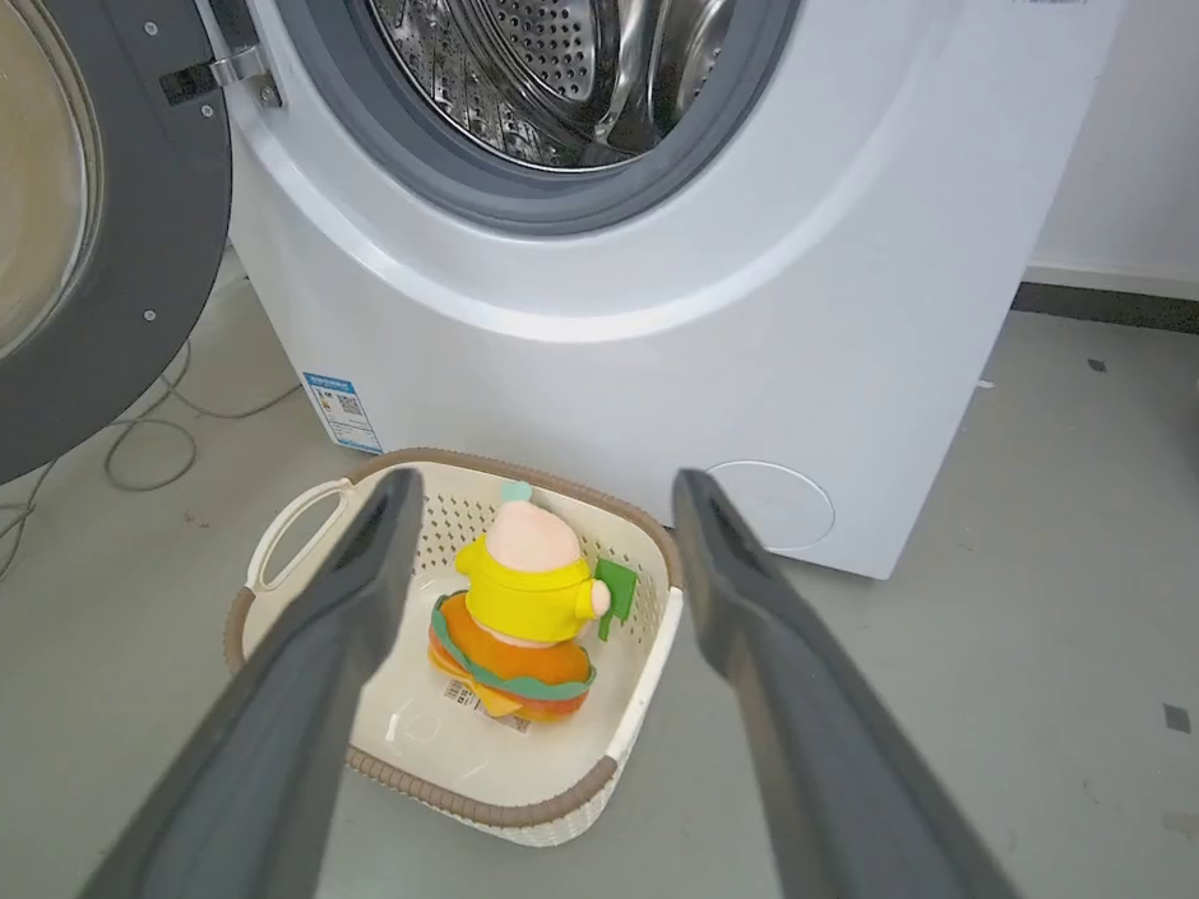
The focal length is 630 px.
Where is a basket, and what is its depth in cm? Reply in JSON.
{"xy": [513, 774], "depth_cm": 47.8}
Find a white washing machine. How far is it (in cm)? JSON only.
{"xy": [637, 223], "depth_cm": 42.1}
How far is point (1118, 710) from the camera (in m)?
0.460
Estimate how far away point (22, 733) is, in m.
0.568
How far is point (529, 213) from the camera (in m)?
0.451
